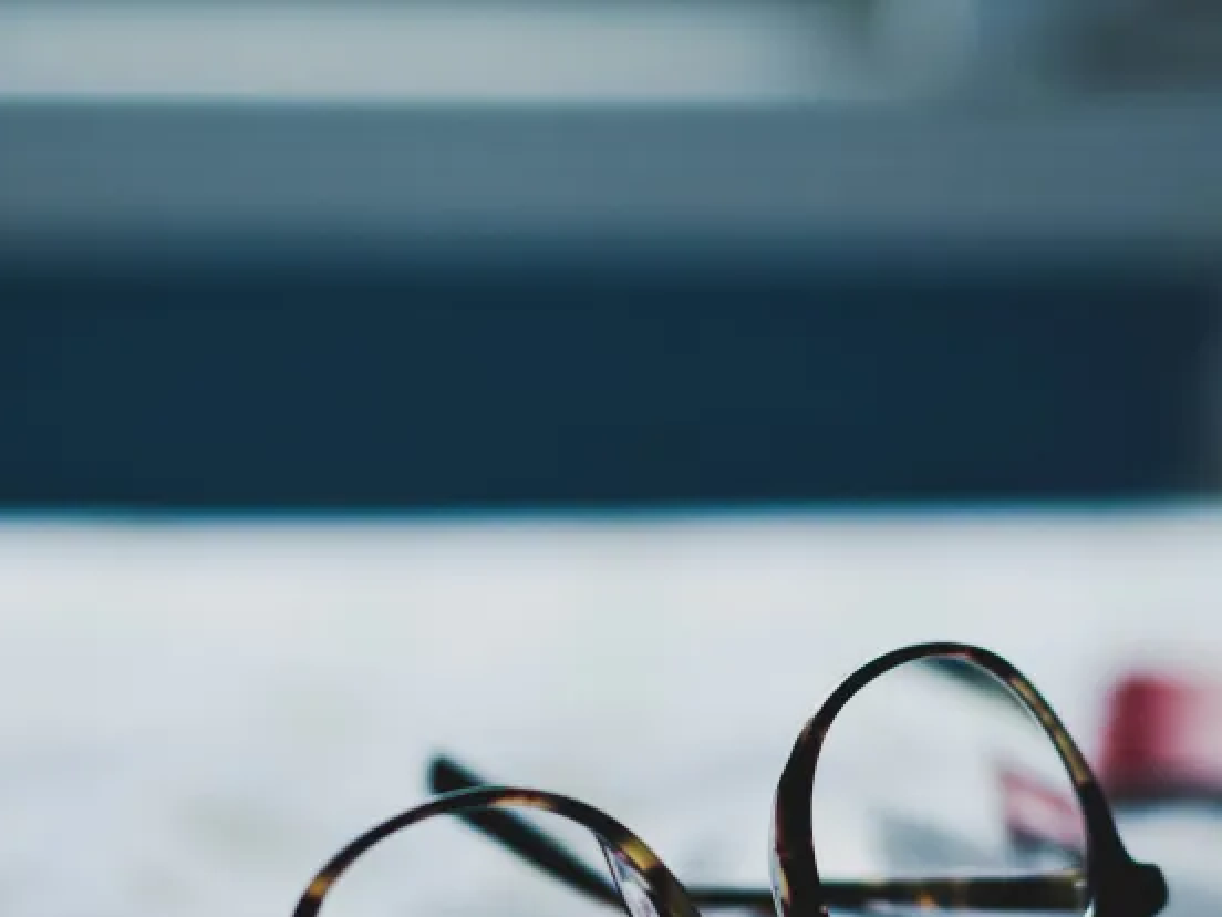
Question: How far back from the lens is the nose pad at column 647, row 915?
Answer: 12.6 inches

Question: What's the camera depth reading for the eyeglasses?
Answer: 13.8 inches

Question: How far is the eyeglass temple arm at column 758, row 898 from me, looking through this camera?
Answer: 14.6 inches

